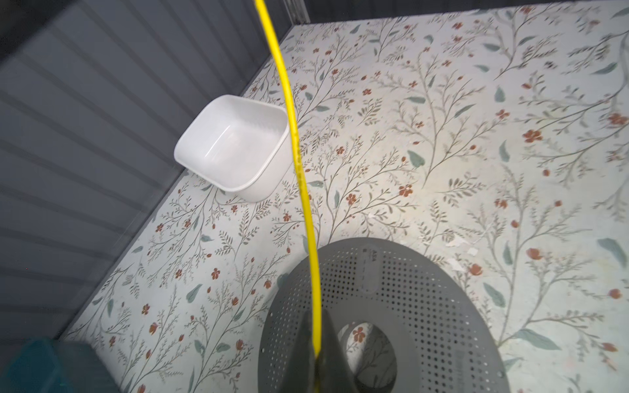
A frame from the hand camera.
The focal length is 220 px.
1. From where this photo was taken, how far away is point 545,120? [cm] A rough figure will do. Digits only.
28
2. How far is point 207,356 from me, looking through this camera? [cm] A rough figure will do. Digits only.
30
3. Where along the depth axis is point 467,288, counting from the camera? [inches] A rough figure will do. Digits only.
9
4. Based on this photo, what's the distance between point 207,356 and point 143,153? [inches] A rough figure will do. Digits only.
16
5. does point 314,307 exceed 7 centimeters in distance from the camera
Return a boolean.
True
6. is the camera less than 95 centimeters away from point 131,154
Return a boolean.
True
